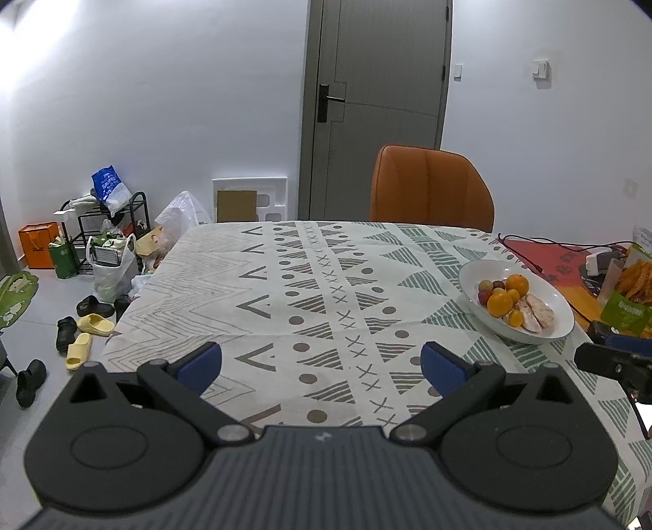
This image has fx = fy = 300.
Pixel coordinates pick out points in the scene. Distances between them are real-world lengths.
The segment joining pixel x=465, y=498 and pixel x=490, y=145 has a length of 161.9 cm.
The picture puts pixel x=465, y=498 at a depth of 3.8 cm.
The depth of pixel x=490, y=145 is 126.2 cm.
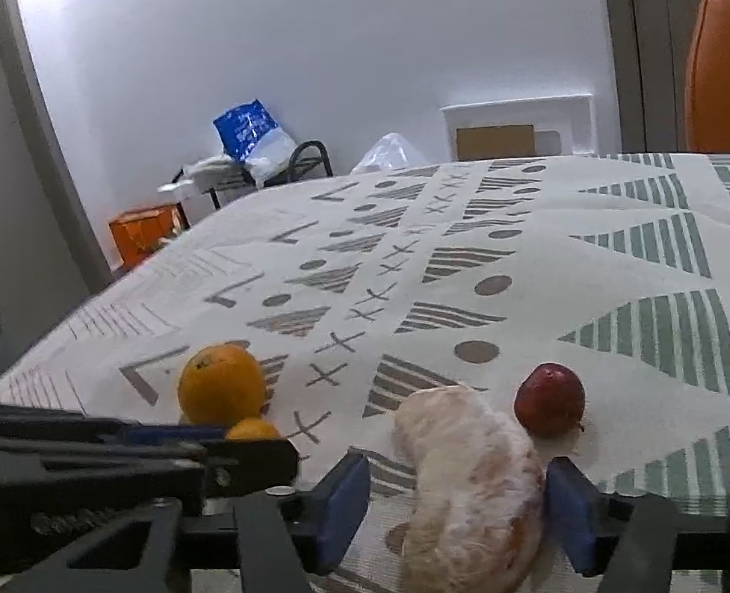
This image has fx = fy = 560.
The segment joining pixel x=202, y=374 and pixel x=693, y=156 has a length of 38.0 cm.
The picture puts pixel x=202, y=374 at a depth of 22.4 cm.
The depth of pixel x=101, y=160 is 246.1 cm.
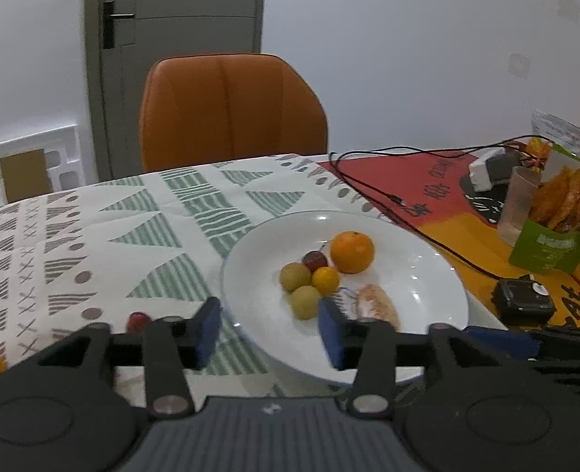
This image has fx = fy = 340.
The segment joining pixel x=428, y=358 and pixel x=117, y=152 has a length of 171.8 cm.
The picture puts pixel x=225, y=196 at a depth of 43.0 cm.
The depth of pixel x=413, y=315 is 27.7 cm.
